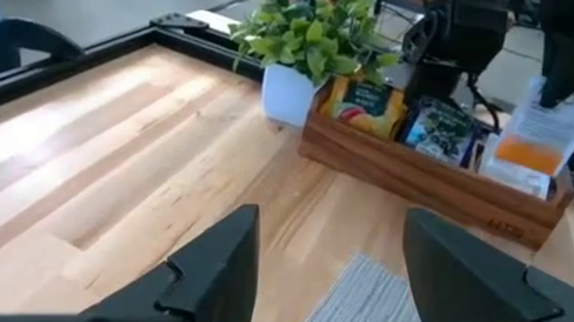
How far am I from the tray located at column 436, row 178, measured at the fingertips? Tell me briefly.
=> Right now, the tray located at column 436, row 178 is 0.322 m from the gripper tips.
